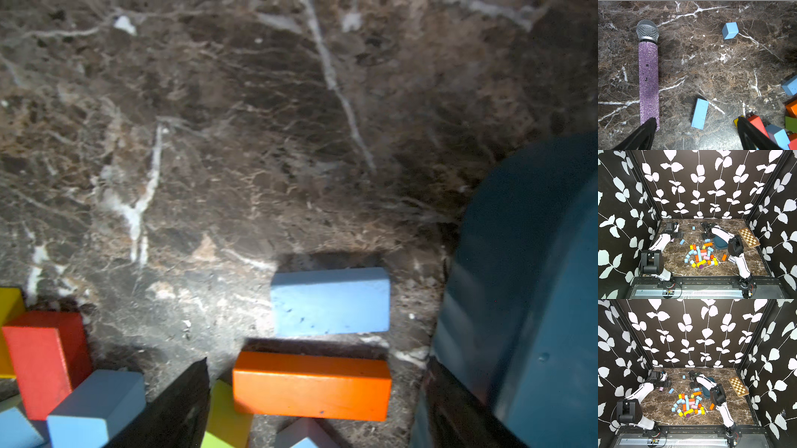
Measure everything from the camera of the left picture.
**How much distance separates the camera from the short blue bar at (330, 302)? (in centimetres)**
12.7

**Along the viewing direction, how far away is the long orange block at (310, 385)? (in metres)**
0.138

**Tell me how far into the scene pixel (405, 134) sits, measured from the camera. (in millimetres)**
120

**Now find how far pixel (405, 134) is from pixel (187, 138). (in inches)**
4.2

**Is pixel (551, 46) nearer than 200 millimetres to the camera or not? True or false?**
true

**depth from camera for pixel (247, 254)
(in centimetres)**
13.9

